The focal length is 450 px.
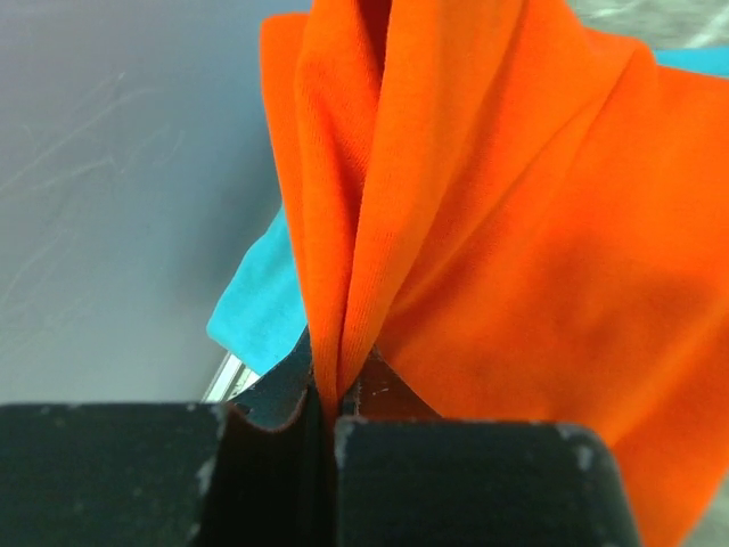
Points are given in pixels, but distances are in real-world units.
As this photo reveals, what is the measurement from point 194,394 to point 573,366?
0.241 metres

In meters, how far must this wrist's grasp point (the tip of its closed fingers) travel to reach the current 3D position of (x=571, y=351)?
0.091

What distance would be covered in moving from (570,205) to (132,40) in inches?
6.88

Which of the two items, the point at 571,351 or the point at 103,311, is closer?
the point at 571,351

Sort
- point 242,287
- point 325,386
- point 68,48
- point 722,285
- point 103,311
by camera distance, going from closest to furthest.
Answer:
point 325,386, point 68,48, point 722,285, point 103,311, point 242,287

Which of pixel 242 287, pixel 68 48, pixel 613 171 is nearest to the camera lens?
pixel 68 48

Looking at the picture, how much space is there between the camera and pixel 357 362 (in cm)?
9.9

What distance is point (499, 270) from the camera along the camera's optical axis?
0.588ft

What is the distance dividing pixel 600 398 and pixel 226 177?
19.1cm

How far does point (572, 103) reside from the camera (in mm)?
176

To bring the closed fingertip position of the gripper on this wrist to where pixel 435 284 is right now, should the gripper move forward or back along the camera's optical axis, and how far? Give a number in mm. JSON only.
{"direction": "forward", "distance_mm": 24}

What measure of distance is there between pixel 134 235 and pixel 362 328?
0.141 metres

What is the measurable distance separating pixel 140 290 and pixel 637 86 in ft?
0.781

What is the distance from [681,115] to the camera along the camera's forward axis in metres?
0.177

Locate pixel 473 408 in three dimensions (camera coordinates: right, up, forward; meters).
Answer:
(0.043, -0.052, 0.174)

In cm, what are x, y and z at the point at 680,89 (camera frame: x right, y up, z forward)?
(12.8, 7.6, 17.8)

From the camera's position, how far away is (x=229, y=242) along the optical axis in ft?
0.822

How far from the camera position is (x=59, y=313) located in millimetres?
185

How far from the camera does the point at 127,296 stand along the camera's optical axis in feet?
0.691

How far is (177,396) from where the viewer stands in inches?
11.32

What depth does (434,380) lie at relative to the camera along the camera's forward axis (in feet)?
0.574

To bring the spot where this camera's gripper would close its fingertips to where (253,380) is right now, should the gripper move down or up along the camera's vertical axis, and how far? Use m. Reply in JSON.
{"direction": "down", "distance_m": 0.047}

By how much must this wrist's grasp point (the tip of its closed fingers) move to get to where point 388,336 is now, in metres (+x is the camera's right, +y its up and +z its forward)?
(0.016, -0.006, 0.023)

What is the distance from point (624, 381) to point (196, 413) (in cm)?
17.1

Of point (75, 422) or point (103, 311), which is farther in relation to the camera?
point (103, 311)

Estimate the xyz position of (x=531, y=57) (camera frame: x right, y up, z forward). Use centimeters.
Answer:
(6.3, 8.2, 16.6)

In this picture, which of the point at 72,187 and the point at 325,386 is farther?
the point at 72,187
